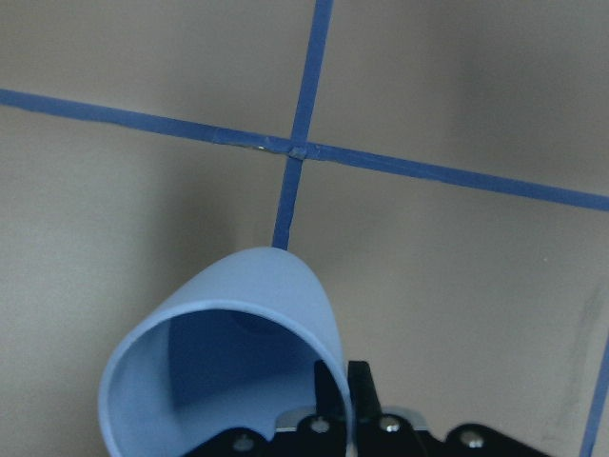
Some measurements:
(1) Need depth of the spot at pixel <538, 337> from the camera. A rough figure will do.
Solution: 30 centimeters
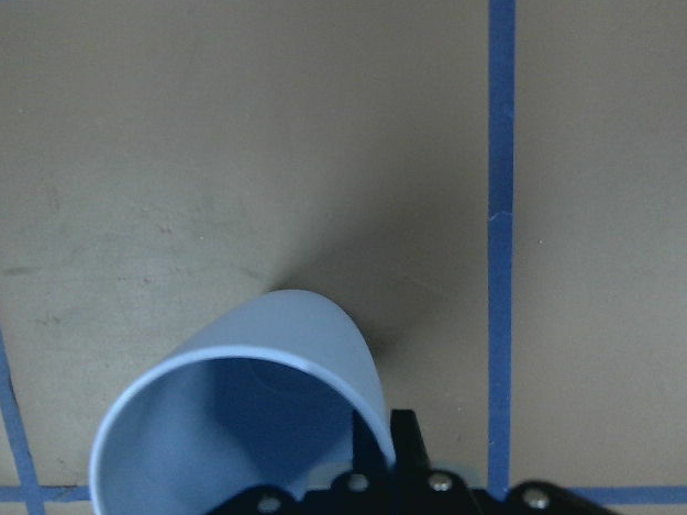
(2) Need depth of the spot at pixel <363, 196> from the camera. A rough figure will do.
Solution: 21 centimeters
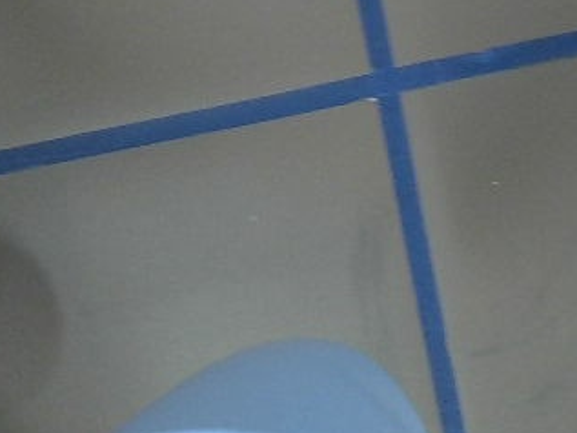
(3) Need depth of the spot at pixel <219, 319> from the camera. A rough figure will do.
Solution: 37 centimeters
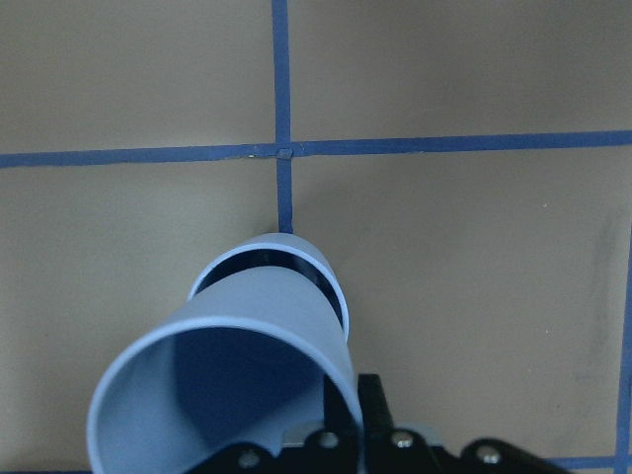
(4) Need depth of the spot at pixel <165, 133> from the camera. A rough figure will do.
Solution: 31 centimeters
